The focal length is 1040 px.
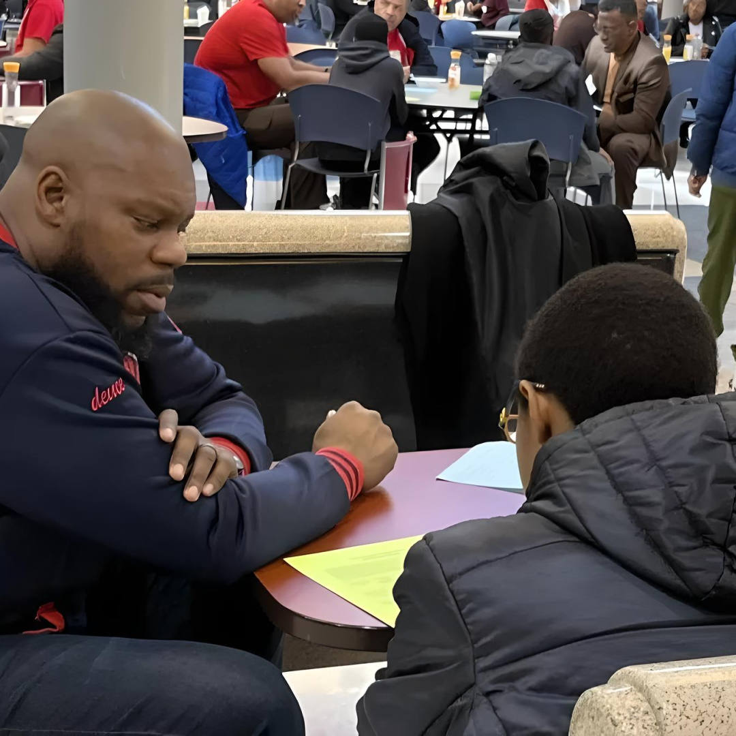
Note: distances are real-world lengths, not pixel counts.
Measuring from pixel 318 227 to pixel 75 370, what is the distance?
4.80ft

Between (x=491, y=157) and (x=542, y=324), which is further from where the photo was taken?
(x=491, y=157)

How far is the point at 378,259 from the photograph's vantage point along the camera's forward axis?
8.63 feet

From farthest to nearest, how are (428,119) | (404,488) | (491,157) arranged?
(428,119) → (491,157) → (404,488)

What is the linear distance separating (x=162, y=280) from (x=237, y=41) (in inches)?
196

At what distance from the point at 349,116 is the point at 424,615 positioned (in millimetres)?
4854

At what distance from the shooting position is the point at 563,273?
257cm

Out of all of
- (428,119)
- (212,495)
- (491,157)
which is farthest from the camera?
(428,119)

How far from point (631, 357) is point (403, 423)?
1791 millimetres

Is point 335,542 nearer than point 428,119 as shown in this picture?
Yes

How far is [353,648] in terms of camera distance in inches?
47.6

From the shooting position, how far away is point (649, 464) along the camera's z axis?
2.96ft

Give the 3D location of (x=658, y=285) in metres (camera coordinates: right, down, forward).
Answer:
(0.31, -0.09, 1.13)

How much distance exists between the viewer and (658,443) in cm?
91

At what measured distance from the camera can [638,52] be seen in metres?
6.16

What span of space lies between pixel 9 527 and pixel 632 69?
5.65 meters

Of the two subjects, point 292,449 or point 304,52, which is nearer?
point 292,449

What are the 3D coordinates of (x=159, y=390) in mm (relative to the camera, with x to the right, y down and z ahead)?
(-331, 35, 1656)

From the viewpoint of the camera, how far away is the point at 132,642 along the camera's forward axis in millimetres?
1253

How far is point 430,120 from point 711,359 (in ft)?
19.5

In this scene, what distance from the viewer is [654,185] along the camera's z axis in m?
8.13

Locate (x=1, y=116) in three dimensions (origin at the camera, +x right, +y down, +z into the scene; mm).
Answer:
(-1556, -1067, 4410)

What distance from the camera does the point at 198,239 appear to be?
2.51m
